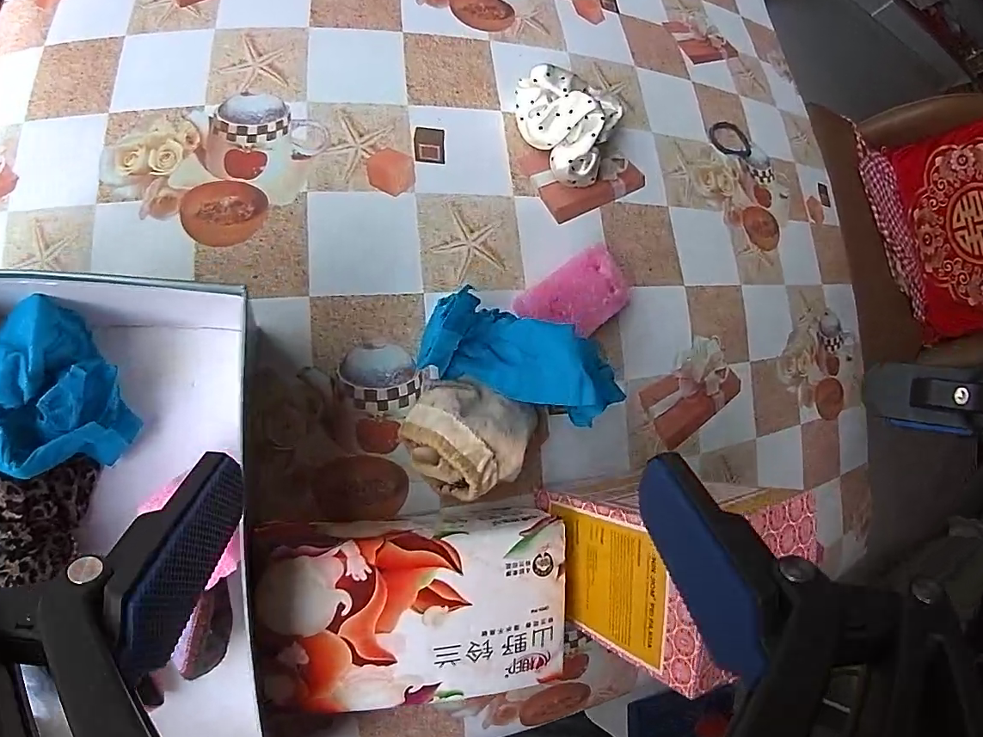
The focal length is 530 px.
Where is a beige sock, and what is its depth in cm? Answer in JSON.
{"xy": [471, 442], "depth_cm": 25.1}
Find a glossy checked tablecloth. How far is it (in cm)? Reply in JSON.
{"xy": [351, 89], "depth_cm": 31.6}
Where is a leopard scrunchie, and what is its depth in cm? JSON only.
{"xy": [24, 502], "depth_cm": 18.3}
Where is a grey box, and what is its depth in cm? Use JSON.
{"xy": [55, 286], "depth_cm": 17.8}
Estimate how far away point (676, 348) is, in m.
0.35
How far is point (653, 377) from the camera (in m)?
0.34
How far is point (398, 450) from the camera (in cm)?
28.8
